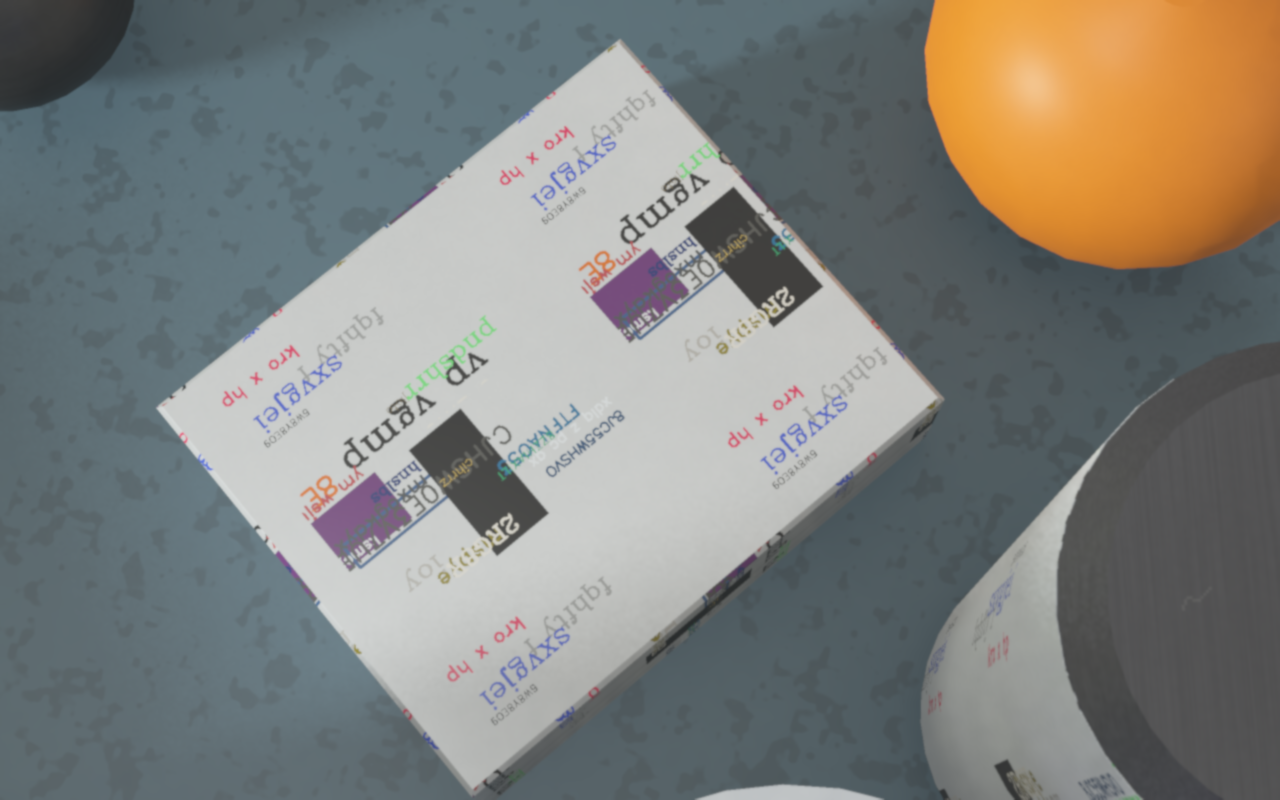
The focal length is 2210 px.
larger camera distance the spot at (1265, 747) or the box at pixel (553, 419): the box at pixel (553, 419)
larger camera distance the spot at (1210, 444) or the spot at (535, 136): the spot at (535, 136)
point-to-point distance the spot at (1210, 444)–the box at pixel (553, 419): 130 mm
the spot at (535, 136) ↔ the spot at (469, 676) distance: 81 mm
